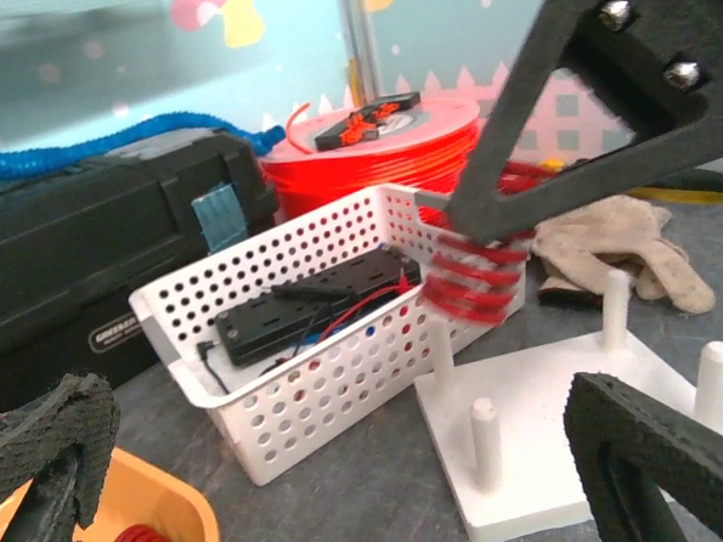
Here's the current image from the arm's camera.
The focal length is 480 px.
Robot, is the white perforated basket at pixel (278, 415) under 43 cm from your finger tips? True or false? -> true
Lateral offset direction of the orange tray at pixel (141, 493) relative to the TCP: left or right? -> Left, as far as I can tell.
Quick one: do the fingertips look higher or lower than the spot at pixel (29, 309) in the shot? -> In the shot, the fingertips appear lower than the spot at pixel (29, 309).
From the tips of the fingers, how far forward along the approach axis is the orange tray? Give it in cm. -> 10.9 cm or so.
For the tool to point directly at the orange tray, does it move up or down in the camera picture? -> Down from the camera's view.
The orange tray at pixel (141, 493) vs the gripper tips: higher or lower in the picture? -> In the picture, the orange tray at pixel (141, 493) appears lower than the gripper tips.
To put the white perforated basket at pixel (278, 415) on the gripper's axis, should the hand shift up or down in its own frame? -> Go down.
